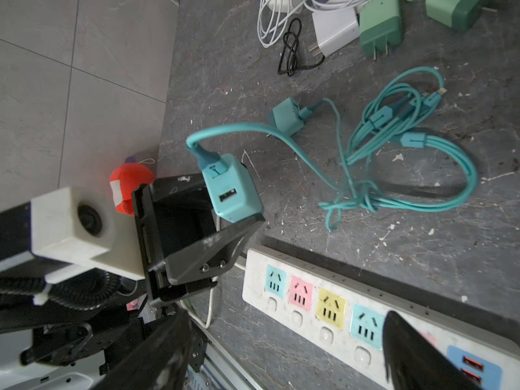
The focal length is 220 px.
Between saying the plug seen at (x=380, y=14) is on the photo's right and saying it is on the photo's left, which is the mistake, the first or the second?

The second

Scanning the photo from top to bottom, do you reach the white power strip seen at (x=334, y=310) after the plug?

Yes

